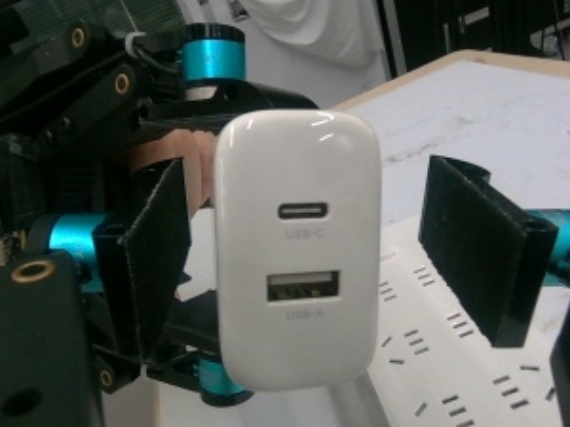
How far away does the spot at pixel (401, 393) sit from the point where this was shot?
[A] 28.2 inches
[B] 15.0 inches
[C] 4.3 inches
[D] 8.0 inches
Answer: [D]
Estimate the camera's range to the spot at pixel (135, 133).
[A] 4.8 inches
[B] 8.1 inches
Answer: [A]
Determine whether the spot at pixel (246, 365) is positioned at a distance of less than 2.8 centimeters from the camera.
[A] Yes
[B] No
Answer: [B]
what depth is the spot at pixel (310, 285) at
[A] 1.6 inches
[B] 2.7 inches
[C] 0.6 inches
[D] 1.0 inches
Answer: [B]
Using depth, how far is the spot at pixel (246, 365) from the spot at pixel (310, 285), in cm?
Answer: 1.7 centimeters
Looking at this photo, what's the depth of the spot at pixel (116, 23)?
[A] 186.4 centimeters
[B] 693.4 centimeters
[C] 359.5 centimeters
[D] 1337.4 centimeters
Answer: [A]
